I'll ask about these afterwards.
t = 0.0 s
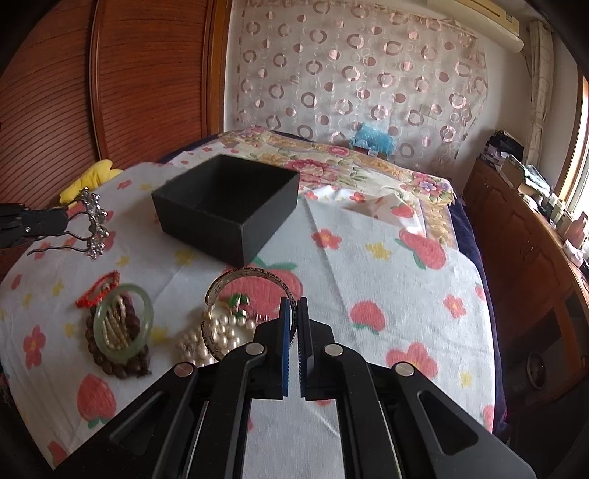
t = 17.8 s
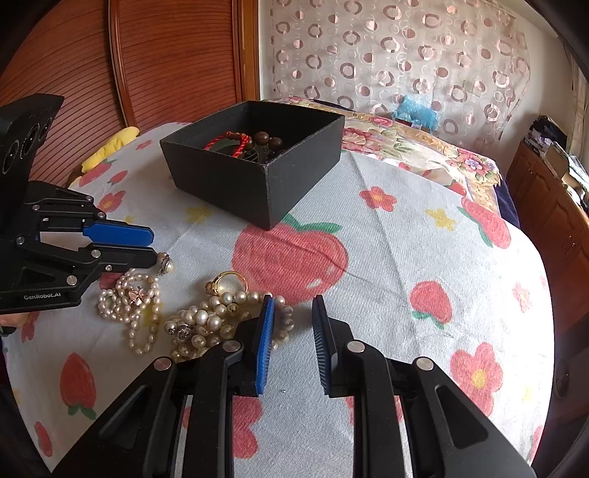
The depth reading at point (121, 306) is 12.1 centimetres.
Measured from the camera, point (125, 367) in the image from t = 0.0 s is 12.1 centimetres away.
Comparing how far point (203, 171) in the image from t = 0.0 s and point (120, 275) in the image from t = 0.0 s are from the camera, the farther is point (203, 171) in the image from t = 0.0 s.
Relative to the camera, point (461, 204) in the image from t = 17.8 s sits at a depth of 19.6 centimetres.
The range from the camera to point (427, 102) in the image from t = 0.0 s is 133.2 centimetres.
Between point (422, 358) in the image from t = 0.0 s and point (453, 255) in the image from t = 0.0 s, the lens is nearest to point (422, 358) in the image from t = 0.0 s.
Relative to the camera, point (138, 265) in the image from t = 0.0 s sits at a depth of 20.7 centimetres.
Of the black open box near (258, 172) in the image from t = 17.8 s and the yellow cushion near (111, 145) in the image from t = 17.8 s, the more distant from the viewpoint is the yellow cushion.
